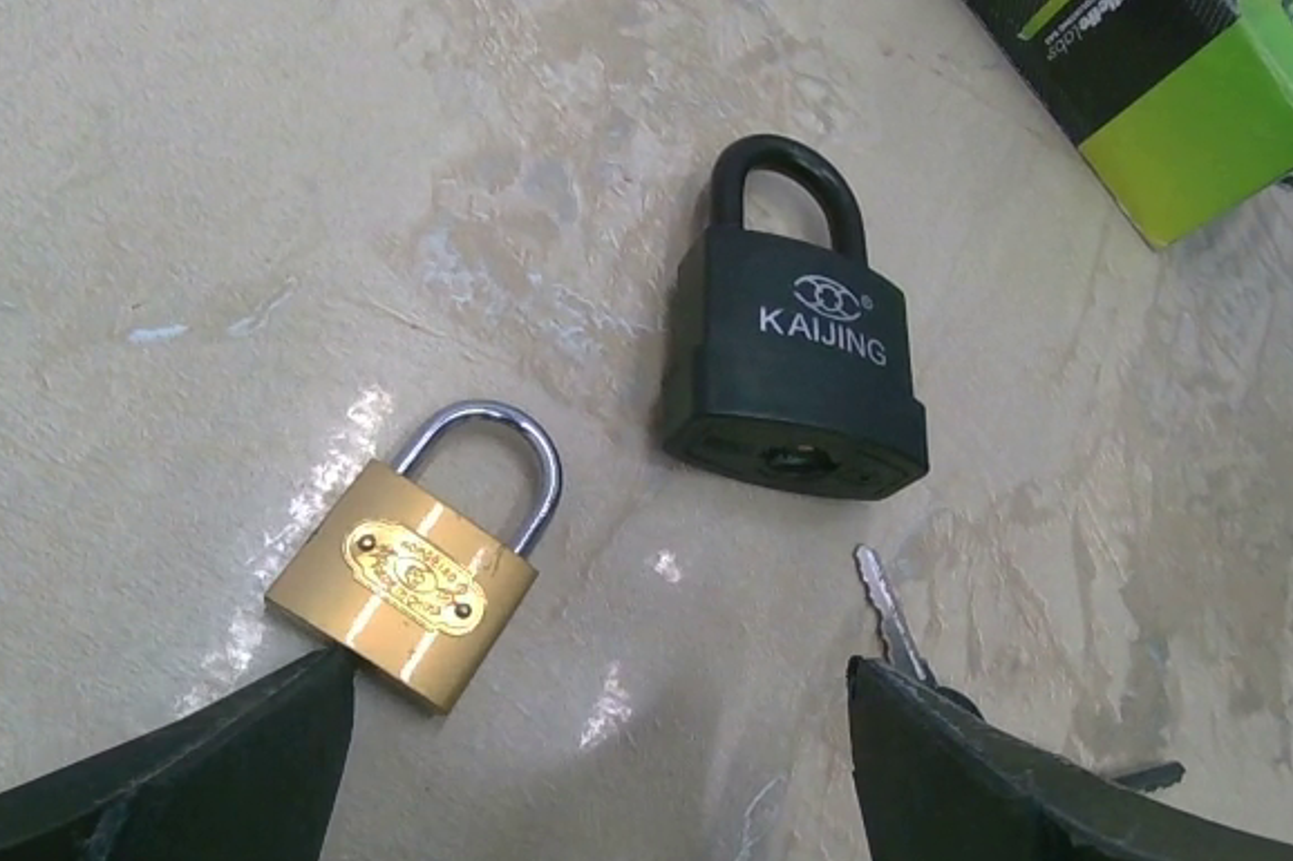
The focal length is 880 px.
Operator: How wide must the gripper open to fit around the black padlock near (790, 379)?
A: 0.033 m
B: 0.053 m
C: 0.020 m
Robot: B
Operator: Between the table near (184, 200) and the key, which is further from where the shot was taken?
A: the key
B: the table
Robot: A
Operator: Based on this photo, what's the distance between the key near (893, 625) and the green box near (1191, 88)?
A: 0.188 m
B: 0.102 m
Robot: A
Operator: What distance separates the brass padlock near (421, 569) from the camera?
A: 0.270 m
B: 0.152 m
Robot: B
Operator: Is the black padlock near (790, 379) nearer to the camera than the green box, or the other way round?
A: the green box
B: the black padlock
Robot: B
